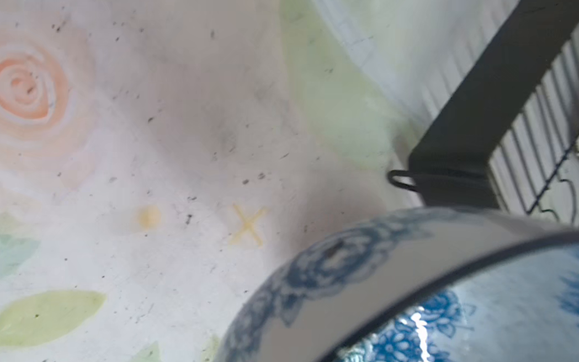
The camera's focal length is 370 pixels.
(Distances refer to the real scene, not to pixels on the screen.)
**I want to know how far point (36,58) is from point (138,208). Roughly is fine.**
About 0.08 m apart.

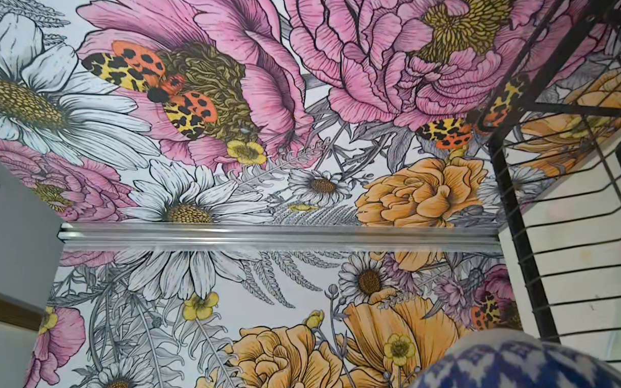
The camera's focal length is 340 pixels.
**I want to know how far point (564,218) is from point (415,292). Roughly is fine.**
About 0.32 m apart.

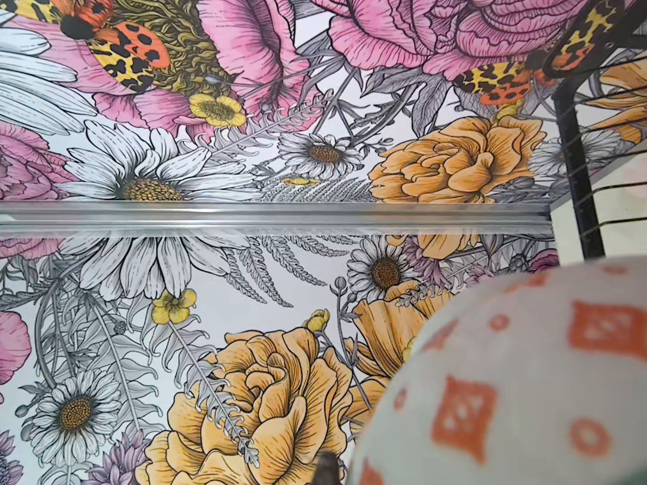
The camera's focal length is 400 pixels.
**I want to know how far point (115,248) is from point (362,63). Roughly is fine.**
About 0.51 m apart.

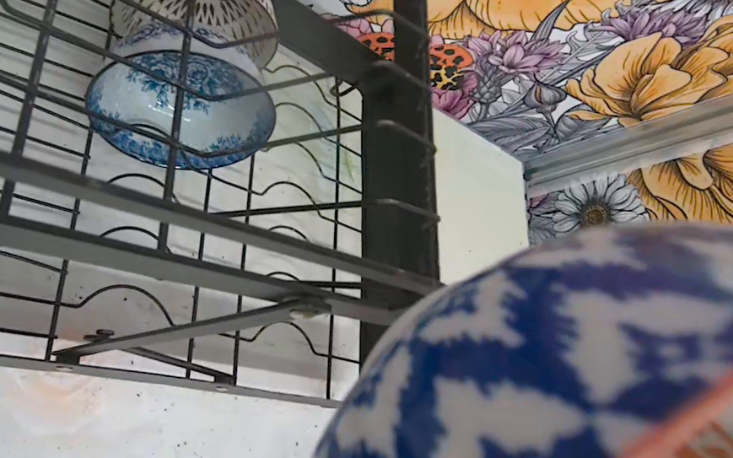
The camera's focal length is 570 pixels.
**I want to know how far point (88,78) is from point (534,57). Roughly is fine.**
About 0.47 m apart.

